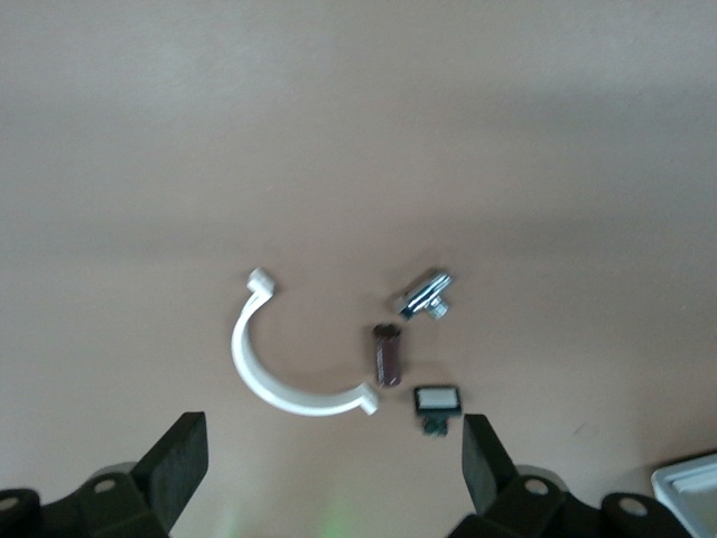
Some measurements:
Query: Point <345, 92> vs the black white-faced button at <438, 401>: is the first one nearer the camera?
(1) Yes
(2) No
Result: (1) Yes
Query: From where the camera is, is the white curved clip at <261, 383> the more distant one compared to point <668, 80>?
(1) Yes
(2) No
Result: (1) Yes
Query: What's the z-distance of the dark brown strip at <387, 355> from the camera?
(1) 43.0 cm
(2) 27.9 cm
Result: (1) 43.0 cm
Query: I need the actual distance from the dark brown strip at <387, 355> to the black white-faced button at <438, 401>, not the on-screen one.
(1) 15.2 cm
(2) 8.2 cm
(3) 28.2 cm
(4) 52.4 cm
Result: (2) 8.2 cm
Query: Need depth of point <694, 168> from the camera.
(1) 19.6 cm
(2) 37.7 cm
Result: (2) 37.7 cm
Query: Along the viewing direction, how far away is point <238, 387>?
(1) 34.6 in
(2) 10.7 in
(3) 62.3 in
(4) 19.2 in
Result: (4) 19.2 in
